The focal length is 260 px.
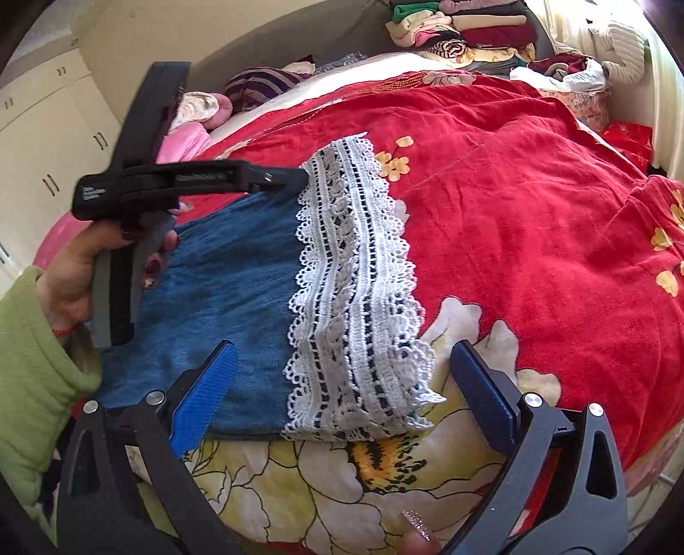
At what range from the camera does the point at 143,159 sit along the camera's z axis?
0.112 metres

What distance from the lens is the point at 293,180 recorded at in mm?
187

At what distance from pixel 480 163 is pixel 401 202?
7.5cm

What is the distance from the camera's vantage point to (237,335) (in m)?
0.145

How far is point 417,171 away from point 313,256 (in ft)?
0.350

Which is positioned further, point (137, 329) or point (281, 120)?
point (281, 120)

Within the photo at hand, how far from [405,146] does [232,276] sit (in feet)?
0.607

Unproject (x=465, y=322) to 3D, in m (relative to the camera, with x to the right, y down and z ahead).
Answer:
(0.057, 0.023, 0.110)

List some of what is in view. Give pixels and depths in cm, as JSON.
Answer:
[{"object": "bed", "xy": [535, 191], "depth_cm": 14.0}, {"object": "pants", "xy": [231, 273], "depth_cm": 18.3}]

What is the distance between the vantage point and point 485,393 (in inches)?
2.87

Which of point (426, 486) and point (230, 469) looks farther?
point (230, 469)

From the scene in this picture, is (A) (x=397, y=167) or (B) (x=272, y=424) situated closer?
(B) (x=272, y=424)

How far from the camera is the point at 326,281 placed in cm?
14.2

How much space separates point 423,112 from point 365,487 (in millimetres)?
330

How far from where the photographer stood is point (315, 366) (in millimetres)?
110

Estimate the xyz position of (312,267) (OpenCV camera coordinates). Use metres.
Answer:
(-0.018, -0.003, 0.159)

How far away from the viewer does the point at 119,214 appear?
0.111m

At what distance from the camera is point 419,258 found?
0.458ft
